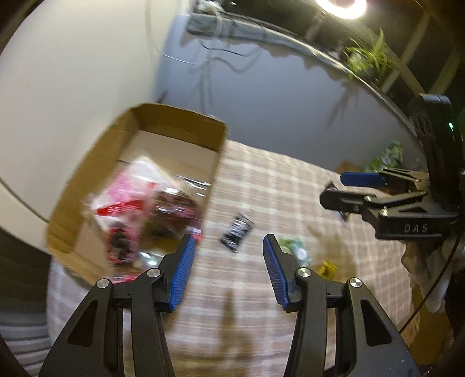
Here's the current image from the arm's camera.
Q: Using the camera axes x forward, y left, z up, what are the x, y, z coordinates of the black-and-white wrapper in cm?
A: (23.4, -1.1, -5.1)
